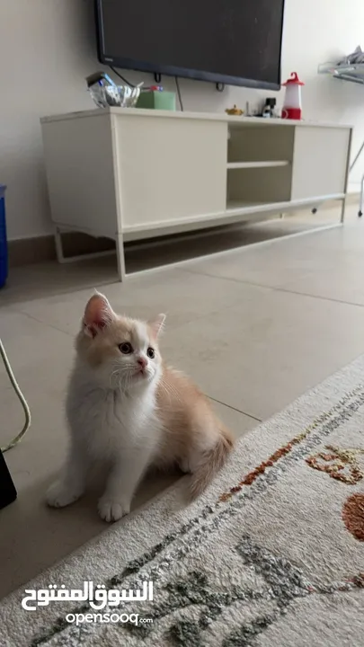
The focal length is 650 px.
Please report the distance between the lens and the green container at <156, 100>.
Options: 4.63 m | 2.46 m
2.46 m
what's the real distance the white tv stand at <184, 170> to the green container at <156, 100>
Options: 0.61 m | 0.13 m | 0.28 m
0.28 m
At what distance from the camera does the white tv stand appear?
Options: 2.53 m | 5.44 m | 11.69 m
2.53 m
